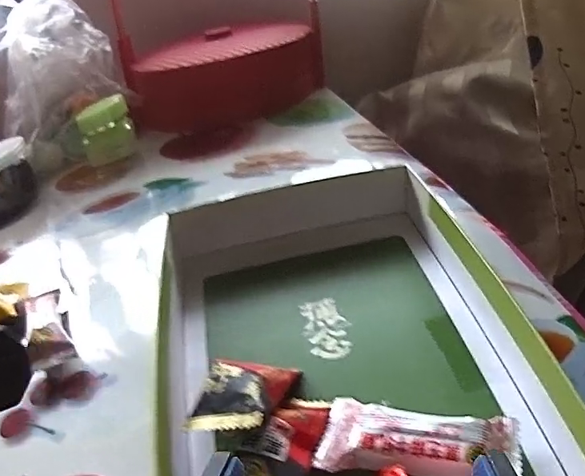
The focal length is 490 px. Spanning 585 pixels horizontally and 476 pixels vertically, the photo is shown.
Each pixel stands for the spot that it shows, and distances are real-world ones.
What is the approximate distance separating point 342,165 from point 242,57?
0.182 meters

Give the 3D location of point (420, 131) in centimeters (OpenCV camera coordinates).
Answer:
(17.3, -15.2, 66.2)

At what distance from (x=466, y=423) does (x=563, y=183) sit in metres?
0.500

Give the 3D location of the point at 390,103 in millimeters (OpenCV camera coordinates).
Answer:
(141, -205, 712)

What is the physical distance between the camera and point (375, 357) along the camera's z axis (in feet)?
0.702

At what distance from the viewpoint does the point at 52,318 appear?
25.5 cm

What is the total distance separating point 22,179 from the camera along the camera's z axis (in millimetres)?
436

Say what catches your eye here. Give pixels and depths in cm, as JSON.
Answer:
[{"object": "white-and-red wrapped candy", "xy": [412, 437], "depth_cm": 15.8}, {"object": "green open box", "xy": [525, 340], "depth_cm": 17.4}, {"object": "black-and-red packet", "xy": [241, 396], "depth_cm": 16.4}, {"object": "patterned curtain", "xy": [581, 27], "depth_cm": 51.6}]

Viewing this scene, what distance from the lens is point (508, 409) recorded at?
17.8 cm

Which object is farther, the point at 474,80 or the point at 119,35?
the point at 474,80

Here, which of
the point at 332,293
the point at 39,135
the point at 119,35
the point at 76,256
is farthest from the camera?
the point at 119,35

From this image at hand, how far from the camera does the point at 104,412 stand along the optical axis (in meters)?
0.216

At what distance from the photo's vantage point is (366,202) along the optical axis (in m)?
0.300

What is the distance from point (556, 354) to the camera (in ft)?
0.656

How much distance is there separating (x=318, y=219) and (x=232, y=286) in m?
0.068

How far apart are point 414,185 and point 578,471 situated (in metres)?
0.184

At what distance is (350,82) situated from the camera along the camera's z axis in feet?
2.473

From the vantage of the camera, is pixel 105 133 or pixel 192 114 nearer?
pixel 105 133
